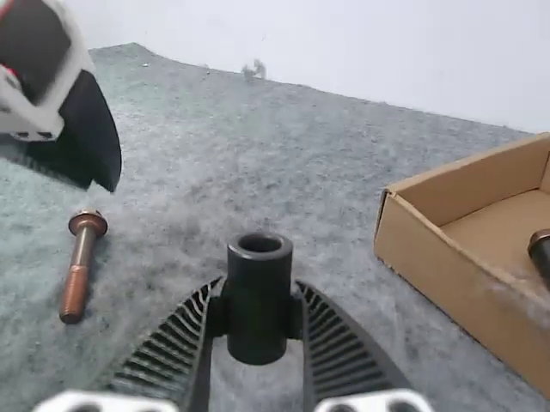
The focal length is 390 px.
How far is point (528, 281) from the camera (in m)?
0.193
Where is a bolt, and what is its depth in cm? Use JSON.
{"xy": [79, 269], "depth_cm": 19.1}
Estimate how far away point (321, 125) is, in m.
0.359
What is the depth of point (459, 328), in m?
0.174
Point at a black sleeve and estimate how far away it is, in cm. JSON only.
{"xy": [258, 292], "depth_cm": 11.0}
